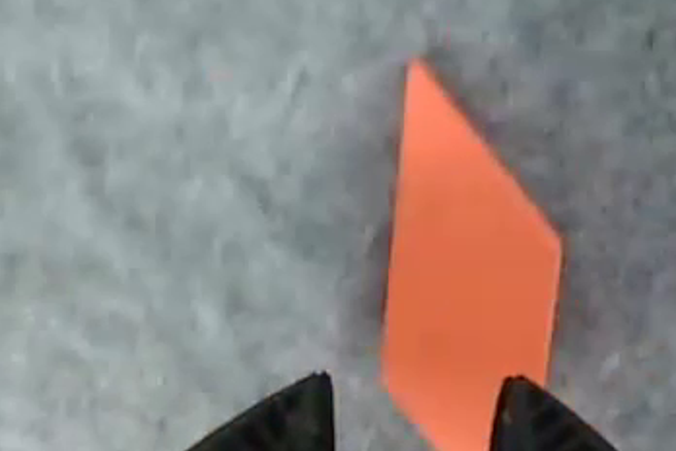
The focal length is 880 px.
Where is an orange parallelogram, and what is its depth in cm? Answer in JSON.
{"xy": [471, 290], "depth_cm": 13.5}
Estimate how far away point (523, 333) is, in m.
0.137
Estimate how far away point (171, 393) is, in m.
0.141
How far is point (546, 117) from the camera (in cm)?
13.3
